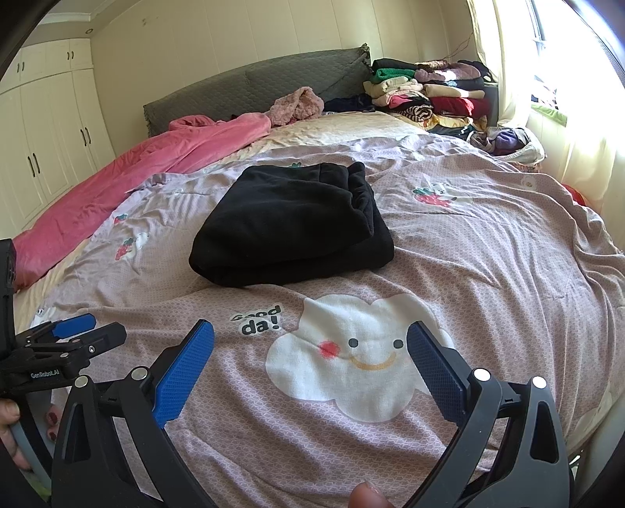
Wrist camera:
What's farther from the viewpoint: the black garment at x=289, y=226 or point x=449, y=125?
Point x=449, y=125, it's more distant.
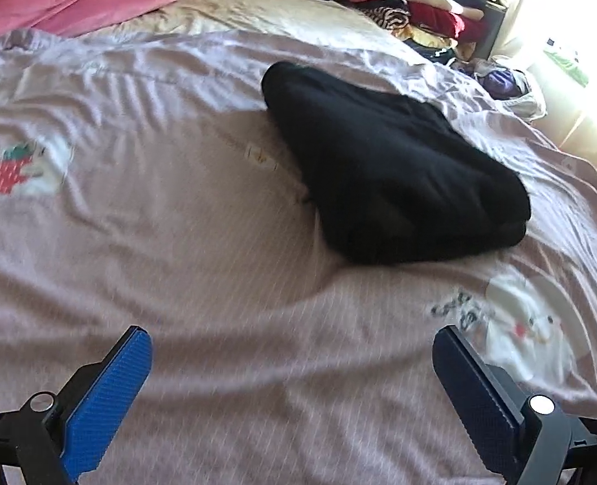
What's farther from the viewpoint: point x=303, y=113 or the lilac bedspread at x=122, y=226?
Point x=303, y=113, it's more distant.
